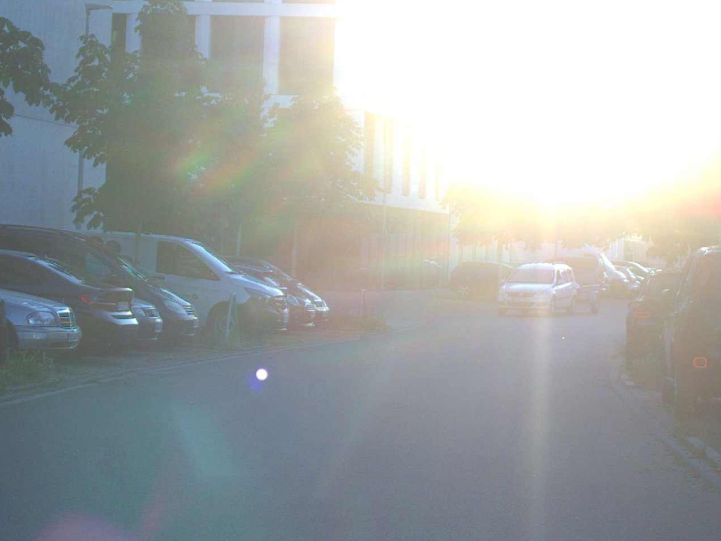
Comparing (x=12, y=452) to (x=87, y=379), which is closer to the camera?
(x=12, y=452)

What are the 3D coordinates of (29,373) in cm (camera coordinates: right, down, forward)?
(-354, 109, 2071)

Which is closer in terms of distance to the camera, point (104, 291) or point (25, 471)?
point (25, 471)

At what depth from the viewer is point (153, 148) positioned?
31830 millimetres

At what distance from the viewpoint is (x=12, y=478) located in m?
12.2

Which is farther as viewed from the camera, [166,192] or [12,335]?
[166,192]

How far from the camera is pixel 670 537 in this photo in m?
9.99

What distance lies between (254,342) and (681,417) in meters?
15.9

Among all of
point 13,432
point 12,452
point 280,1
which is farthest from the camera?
point 280,1

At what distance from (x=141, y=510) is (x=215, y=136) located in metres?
22.2

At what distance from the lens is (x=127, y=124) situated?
34941 mm

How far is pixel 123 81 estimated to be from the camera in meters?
33.5

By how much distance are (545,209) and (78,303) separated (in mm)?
47984

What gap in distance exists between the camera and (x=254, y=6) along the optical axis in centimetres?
7268

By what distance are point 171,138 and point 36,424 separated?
1619 centimetres

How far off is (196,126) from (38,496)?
70.1 feet

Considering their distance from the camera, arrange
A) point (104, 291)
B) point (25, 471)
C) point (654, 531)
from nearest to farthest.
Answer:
point (654, 531) < point (25, 471) < point (104, 291)

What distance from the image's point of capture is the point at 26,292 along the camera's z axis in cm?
2377

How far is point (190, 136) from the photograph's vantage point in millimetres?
32818

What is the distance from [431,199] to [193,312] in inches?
1932

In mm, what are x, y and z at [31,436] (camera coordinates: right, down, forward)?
(-2576, 1295, 15199)

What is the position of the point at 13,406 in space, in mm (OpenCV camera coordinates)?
(-3292, 1282, 18416)

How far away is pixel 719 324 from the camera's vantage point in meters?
16.3
